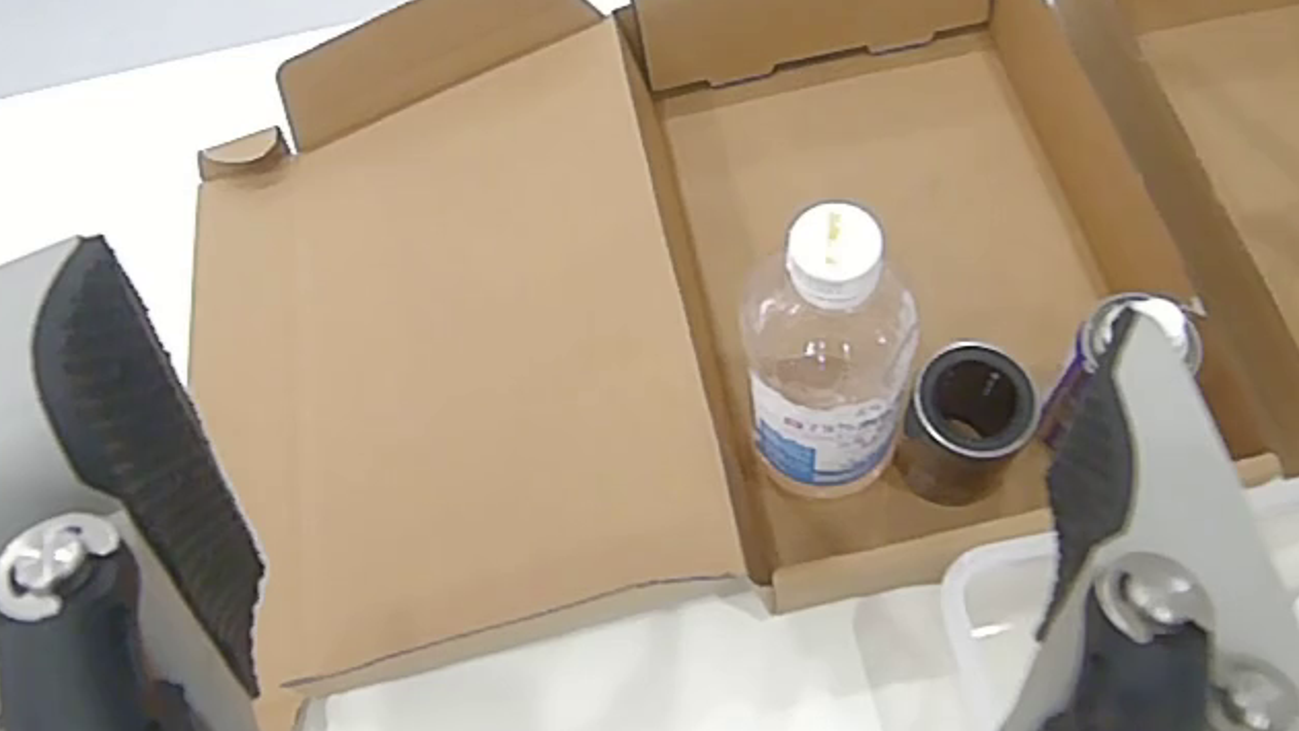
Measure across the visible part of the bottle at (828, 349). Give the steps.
Real size ≈ 6.2 cm
Edges: (748, 361), (918, 337)
Apparent size = sqrt((918 - 748)^2 + (361 - 337)^2) = 172 px
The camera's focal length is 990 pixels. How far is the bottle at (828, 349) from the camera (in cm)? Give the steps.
Depth = focal length * real size / apparent size = 990 * 6.2 / 172 = 35.7 cm
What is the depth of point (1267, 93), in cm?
53.6
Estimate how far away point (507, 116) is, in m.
0.526
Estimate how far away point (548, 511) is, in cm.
42.1
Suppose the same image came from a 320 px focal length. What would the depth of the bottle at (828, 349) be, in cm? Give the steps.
Depth = focal length * real size / apparent size = 320 * 6.2 / 172 = 11.5 cm
